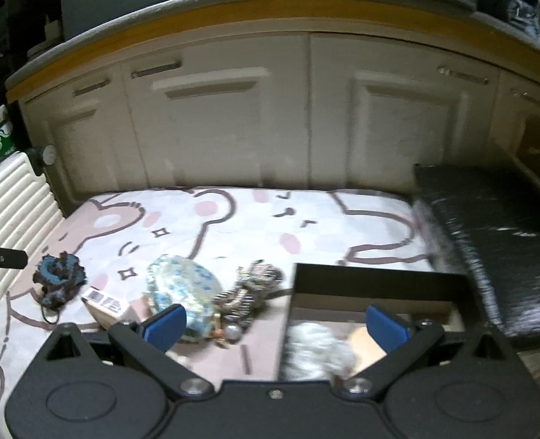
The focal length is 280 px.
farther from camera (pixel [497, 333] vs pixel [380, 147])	Pixel [380, 147].
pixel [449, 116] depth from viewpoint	15.6 in.
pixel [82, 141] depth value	20.7 in.
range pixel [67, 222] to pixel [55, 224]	1.6 in.
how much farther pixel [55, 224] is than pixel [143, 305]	7.8 in.
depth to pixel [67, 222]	20.5 in.
